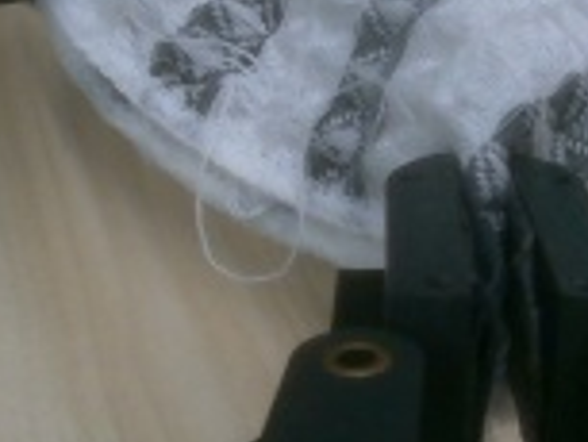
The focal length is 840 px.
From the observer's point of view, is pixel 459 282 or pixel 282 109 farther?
pixel 282 109

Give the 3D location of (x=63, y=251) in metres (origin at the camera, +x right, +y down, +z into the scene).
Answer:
(-0.040, 0.005, 0.153)

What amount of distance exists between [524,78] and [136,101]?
0.061 meters

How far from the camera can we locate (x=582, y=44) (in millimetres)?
123

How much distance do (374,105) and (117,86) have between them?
0.043 metres

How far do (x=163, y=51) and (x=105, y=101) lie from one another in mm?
13

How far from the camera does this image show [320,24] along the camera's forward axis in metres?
0.140

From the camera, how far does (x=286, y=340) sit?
0.136 metres

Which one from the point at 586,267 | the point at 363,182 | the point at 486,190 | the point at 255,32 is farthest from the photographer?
the point at 255,32

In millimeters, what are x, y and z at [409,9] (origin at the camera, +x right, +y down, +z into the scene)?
(19, -34, 132)

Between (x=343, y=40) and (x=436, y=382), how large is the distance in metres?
0.076

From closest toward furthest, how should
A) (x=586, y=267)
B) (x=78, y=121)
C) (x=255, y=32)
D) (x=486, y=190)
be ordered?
(x=586, y=267) < (x=486, y=190) < (x=255, y=32) < (x=78, y=121)

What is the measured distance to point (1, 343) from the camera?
0.148m

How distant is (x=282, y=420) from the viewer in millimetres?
61

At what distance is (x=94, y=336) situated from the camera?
0.145 metres

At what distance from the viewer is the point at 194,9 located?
0.485 ft

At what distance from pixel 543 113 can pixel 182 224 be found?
0.223 ft

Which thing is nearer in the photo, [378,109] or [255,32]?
[378,109]

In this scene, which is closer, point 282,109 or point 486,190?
point 486,190

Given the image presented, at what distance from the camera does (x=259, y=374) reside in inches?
5.33

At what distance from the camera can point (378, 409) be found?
0.062 m

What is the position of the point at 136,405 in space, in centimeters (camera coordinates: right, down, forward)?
(-2.4, 2.9, 13.8)

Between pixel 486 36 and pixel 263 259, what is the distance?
0.051 m
